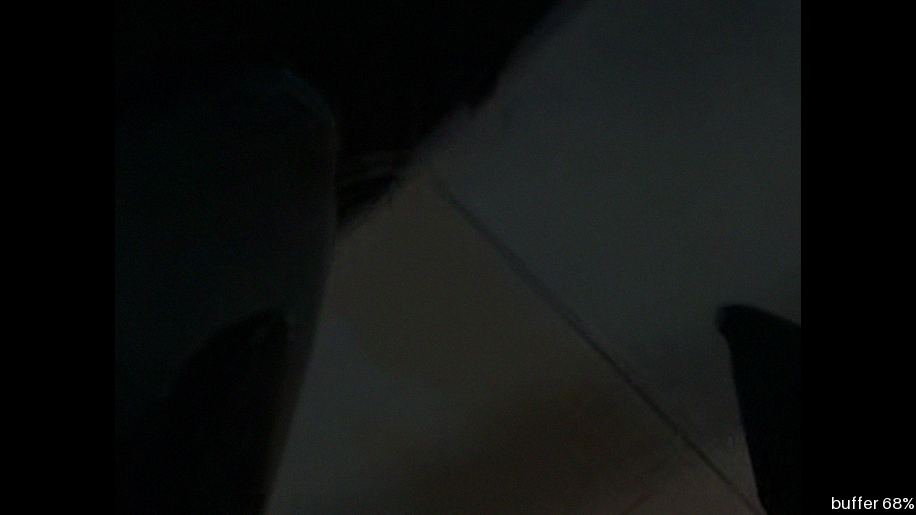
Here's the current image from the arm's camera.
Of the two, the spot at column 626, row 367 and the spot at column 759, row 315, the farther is the spot at column 626, row 367.
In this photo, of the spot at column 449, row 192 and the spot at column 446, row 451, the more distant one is the spot at column 446, row 451.
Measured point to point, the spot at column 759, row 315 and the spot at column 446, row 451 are 0.77m apart.
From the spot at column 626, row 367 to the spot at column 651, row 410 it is 0.07m.
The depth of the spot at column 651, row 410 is 0.86m.
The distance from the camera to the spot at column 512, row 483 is 0.87m.
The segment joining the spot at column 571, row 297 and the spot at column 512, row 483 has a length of 0.24m.
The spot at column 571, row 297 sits 0.80m from the camera.
